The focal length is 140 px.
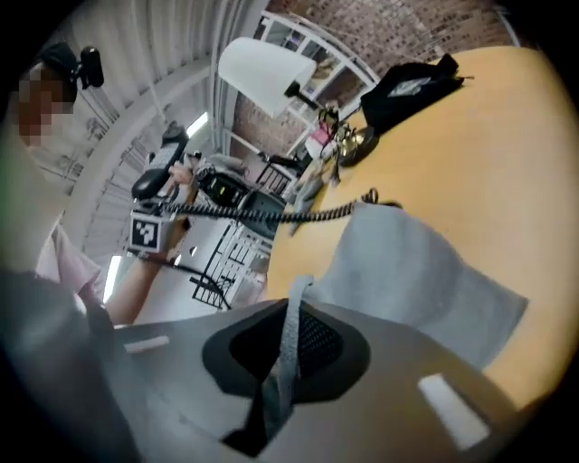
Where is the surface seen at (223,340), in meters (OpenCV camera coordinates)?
(-0.030, 0.049, 0.047)

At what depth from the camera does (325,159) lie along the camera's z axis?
42.3cm

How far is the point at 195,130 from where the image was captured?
178.7 cm

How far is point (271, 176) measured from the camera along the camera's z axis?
12.220 feet

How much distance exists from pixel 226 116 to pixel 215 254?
3525 millimetres

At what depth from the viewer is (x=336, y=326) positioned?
0.061m

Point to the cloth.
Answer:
(410, 270)

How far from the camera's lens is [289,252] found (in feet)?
1.097

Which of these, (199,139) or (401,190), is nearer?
(401,190)

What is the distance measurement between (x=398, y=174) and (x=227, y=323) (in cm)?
26.1

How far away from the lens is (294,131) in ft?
8.177

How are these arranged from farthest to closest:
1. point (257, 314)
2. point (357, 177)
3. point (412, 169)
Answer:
point (357, 177) > point (412, 169) > point (257, 314)

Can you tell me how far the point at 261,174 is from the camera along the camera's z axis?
3654mm

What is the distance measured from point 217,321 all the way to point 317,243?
8.57 inches

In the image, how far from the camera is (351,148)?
0.277 meters

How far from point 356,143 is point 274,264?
372mm

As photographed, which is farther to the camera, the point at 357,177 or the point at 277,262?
the point at 277,262

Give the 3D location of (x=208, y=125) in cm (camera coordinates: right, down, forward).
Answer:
(-194.8, -249.7, 243.9)
